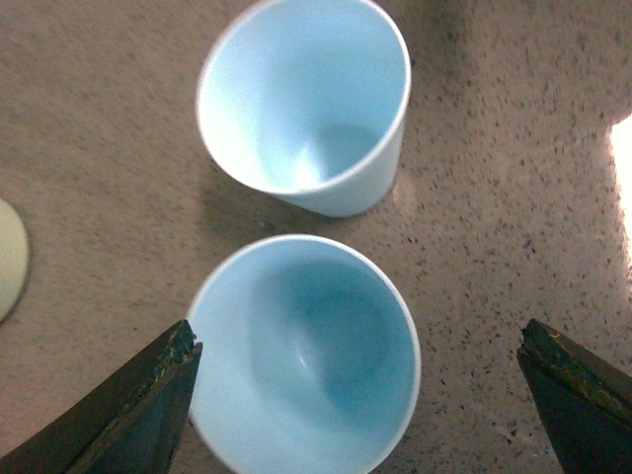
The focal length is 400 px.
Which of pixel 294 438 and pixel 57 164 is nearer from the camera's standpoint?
pixel 294 438

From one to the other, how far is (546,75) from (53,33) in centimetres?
32.9

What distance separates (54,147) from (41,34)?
0.306ft

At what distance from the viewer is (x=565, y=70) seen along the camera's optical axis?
195 mm

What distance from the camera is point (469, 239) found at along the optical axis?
194mm

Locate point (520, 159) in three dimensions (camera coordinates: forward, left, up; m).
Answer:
(0.194, -0.102, 0.041)

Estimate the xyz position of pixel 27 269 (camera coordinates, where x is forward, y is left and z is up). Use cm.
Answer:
(25.8, 19.1, -1.7)

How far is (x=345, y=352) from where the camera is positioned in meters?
0.198

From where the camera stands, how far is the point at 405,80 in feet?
0.409

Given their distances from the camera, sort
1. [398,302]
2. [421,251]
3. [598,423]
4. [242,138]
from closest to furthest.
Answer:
[598,423], [398,302], [242,138], [421,251]

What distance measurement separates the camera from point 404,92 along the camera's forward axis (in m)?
0.123

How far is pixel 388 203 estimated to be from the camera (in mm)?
207

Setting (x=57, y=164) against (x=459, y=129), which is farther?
(x=57, y=164)

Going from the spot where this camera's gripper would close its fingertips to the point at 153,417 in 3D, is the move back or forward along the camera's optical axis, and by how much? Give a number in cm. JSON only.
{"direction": "back", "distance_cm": 2.5}

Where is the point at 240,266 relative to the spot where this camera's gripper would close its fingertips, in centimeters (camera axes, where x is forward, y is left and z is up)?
(3.3, 3.6, 1.0)

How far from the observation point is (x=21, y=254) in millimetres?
250

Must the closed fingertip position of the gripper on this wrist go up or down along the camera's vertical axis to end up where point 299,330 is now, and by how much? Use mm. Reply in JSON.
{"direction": "down", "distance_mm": 26}

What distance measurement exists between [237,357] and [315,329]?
0.060m

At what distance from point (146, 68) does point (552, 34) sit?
0.242 m

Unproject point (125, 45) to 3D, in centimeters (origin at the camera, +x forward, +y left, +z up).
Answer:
(26.8, 13.0, 13.5)

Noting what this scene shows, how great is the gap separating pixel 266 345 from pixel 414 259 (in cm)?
8.4

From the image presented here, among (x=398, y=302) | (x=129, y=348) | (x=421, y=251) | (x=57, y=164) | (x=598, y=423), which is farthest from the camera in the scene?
(x=57, y=164)

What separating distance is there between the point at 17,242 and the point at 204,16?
7.43 inches

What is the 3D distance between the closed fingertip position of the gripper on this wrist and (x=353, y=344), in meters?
0.102

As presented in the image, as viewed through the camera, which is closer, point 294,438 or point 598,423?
point 598,423

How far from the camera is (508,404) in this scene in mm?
178

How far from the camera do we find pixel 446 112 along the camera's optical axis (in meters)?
0.207
